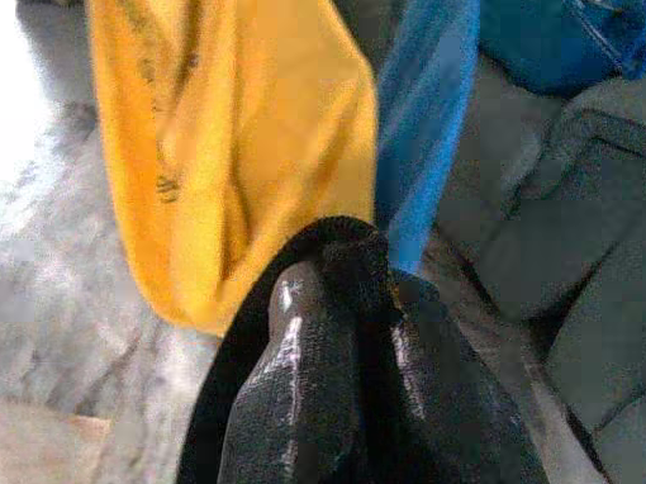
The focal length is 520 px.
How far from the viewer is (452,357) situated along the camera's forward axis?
6.6cm

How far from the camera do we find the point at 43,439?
803 millimetres

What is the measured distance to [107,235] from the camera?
42.80 inches

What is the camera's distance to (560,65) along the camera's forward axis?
3.024ft

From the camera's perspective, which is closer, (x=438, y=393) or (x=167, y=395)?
(x=438, y=393)

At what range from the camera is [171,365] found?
3.005 feet

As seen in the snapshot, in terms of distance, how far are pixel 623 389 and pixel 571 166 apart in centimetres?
38.5

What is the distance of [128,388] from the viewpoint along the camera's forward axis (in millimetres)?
875

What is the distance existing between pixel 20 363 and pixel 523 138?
95.9cm

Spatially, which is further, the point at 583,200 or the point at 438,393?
the point at 583,200

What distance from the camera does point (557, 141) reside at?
0.892m

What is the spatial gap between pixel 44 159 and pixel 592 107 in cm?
114.5

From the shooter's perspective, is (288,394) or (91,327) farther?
(91,327)

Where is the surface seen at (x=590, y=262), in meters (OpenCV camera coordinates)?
(0.468, 0.037, 0.900)

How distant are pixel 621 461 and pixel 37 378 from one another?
993mm

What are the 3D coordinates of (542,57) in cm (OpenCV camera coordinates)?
(39.4, -33.0, 93.5)

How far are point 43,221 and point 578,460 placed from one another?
116.6 centimetres

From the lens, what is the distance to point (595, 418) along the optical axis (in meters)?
0.904

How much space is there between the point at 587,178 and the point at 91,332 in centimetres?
91.1

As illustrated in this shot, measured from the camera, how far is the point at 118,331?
3.094ft

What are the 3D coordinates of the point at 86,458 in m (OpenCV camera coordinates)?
(-0.369, 0.338, 0.795)
